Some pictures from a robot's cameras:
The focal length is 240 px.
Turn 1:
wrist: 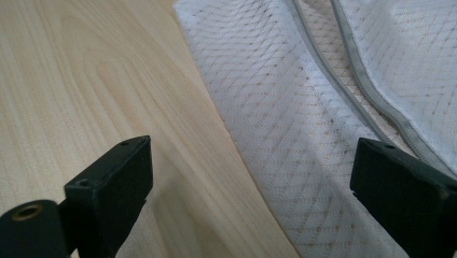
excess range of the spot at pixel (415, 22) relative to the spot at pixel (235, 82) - 23 mm.
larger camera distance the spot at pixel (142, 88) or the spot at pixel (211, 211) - The spot at pixel (142, 88).
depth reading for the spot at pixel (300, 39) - 136 mm.
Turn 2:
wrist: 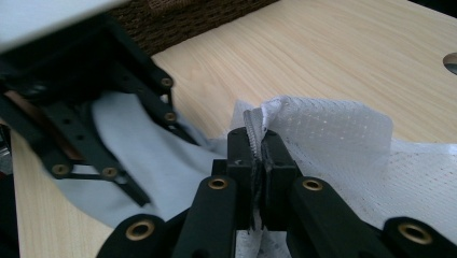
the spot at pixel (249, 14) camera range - 402 mm.
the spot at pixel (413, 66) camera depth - 292 mm.
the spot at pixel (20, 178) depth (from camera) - 263 mm.
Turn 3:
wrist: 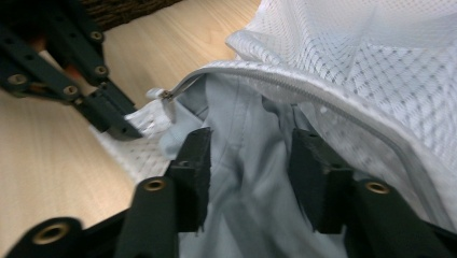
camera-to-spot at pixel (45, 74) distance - 123 mm.
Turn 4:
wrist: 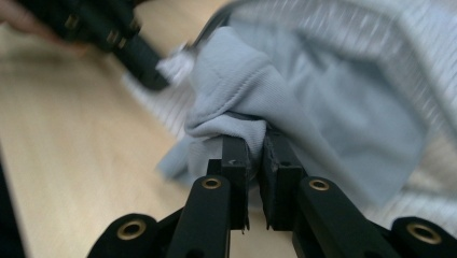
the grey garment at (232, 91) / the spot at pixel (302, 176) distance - 41 mm.
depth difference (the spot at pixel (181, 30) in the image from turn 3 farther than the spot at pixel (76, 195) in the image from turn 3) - 93 mm.
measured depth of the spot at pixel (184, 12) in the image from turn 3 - 280 mm.
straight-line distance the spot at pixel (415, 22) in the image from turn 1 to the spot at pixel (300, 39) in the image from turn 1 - 81 mm.
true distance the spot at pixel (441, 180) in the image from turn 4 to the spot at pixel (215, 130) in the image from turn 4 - 134 mm.
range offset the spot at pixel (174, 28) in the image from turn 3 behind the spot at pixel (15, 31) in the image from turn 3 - 139 mm.
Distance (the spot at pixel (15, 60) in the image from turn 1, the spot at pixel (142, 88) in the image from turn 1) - 80 mm.
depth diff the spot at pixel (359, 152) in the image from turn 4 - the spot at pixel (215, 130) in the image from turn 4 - 32 mm.
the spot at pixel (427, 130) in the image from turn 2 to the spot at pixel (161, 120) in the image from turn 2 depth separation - 82 mm.
